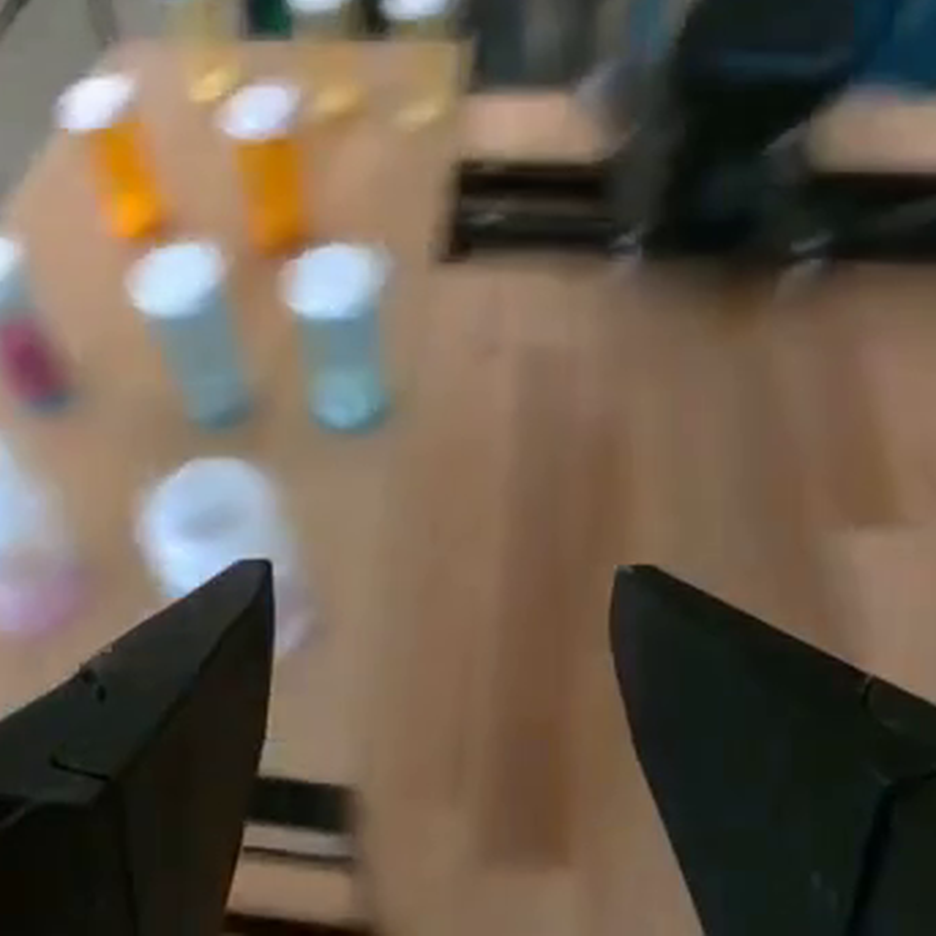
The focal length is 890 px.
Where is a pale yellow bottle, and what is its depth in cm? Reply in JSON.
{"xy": [195, 12], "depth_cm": 39.8}
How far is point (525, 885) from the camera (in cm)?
34.2
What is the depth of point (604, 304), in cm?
53.7
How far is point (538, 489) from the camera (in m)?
0.457
